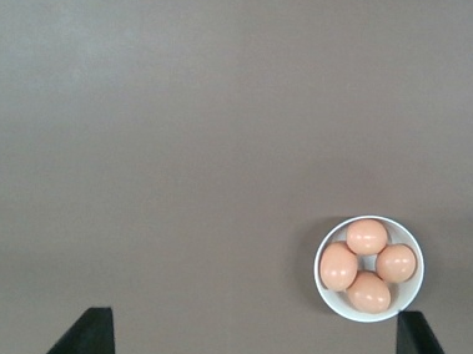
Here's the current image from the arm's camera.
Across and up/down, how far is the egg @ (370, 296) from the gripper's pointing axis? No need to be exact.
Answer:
10 centimeters to the right, 14 centimeters down
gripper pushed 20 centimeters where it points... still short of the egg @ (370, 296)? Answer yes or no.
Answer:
yes
